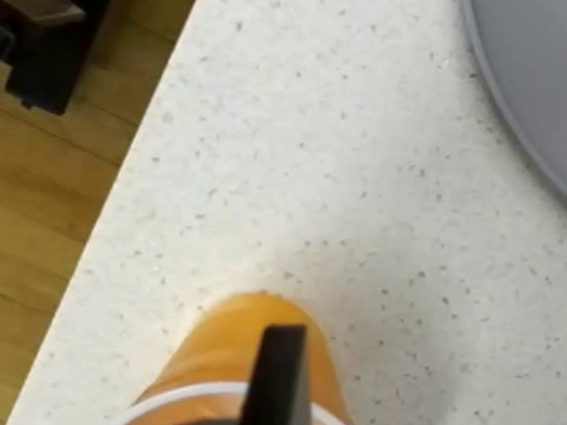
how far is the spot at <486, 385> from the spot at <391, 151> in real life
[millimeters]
around 106 mm
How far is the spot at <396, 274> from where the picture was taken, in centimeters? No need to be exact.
around 37 cm
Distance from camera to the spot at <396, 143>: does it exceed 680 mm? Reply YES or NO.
NO
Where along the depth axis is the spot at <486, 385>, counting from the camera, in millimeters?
around 376 mm
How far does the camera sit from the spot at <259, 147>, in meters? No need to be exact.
around 0.36 m
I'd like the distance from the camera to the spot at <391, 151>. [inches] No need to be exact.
around 14 in
